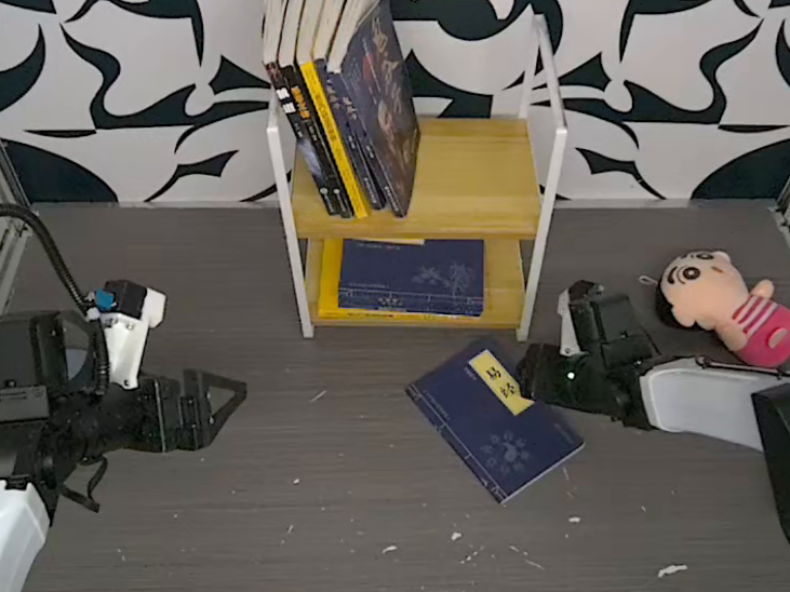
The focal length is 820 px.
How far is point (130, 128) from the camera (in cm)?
119.4
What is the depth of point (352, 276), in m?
1.064
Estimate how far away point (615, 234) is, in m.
1.238
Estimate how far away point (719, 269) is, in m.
1.059
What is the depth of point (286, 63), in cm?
79.0
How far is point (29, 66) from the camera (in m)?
1.097
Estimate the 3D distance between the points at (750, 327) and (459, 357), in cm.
36.6
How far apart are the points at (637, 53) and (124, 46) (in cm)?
68.0
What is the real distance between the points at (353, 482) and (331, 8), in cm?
53.4
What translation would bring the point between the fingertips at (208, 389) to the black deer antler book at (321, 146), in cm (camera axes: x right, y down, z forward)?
10.6, -24.7, 6.6
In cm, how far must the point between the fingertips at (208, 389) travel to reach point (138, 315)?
11.5
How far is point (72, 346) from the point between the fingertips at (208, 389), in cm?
16.6
